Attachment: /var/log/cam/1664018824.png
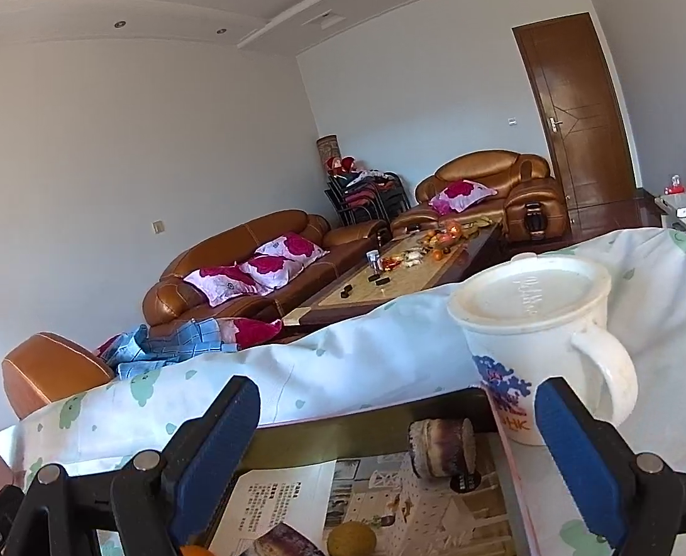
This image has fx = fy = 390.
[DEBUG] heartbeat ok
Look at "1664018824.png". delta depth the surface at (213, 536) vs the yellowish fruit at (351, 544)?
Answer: 5 centimetres.
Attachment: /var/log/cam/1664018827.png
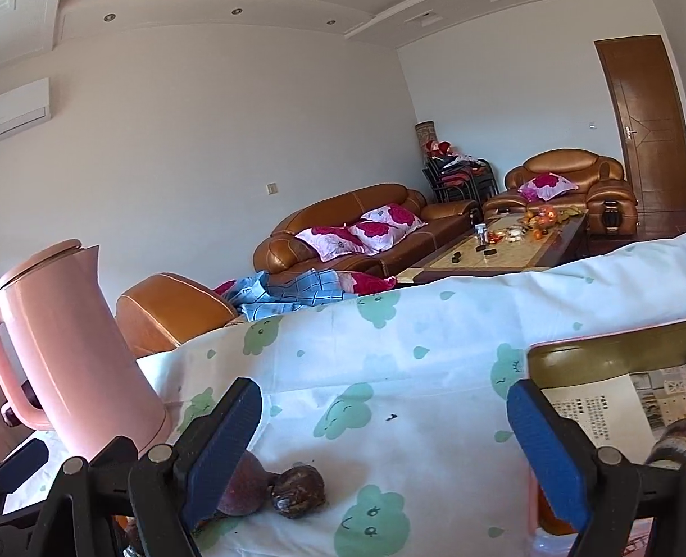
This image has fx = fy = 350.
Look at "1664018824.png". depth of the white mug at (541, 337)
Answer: 17 centimetres.
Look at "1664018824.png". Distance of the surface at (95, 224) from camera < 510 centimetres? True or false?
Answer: True.
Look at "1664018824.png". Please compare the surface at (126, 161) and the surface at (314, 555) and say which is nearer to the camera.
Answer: The surface at (314, 555).
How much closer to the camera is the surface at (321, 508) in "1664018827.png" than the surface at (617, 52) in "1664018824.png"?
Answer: 239 centimetres.
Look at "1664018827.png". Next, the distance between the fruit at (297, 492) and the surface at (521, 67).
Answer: 453 centimetres.
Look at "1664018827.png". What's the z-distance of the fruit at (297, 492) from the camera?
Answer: 18 centimetres.
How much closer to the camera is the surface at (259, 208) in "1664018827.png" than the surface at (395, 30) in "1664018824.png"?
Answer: 97 centimetres.
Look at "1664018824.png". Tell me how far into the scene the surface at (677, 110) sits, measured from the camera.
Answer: 176 centimetres.
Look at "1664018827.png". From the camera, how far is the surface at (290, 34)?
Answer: 296 centimetres.
